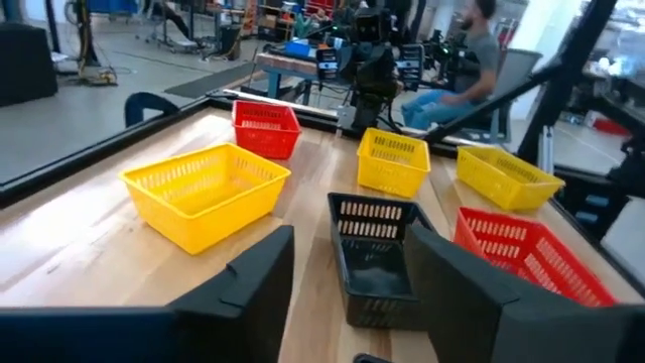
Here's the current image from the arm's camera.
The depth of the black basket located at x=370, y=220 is 39.8 centimeters.
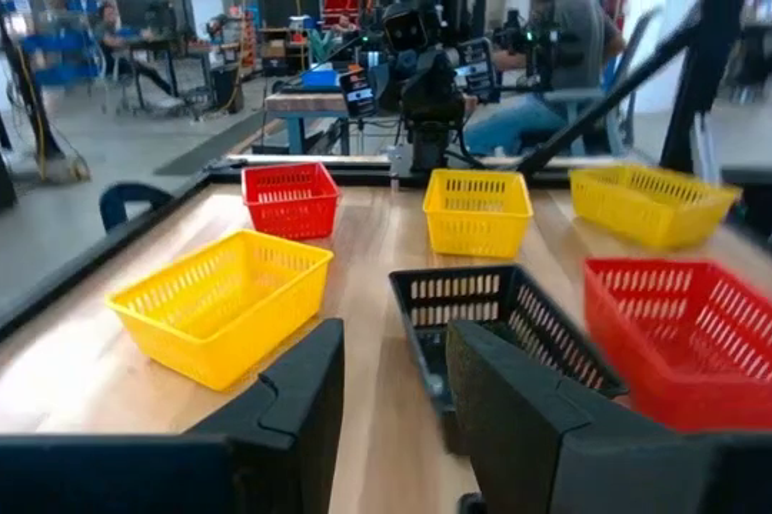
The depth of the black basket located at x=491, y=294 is 39.5 centimeters.
